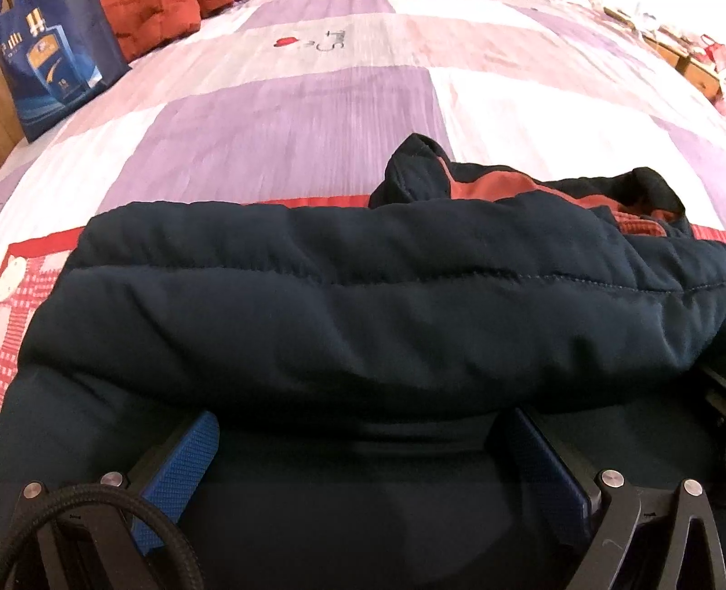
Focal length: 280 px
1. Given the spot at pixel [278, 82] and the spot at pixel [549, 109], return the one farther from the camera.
The spot at pixel [549, 109], it's more distant.
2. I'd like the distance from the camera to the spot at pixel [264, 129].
It's 0.193m away.
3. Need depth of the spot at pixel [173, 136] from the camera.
The depth is 0.198m.
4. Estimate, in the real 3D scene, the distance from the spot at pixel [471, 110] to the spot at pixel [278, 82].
Approximately 0.217m.
